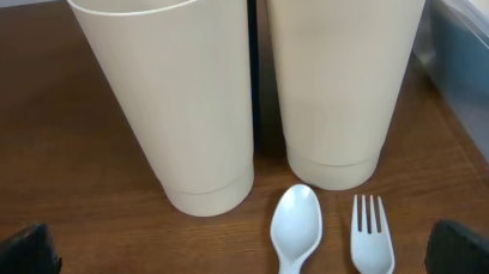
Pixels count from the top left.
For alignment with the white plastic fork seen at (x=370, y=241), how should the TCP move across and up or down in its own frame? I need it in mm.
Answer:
right 79 mm / down 113 mm
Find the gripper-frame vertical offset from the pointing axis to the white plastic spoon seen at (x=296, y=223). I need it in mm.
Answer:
down 111 mm
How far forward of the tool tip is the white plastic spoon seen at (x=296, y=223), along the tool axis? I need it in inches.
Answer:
4.9 in
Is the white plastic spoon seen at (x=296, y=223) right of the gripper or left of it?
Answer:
right
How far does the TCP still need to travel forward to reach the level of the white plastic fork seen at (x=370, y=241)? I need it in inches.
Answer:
4.4 in
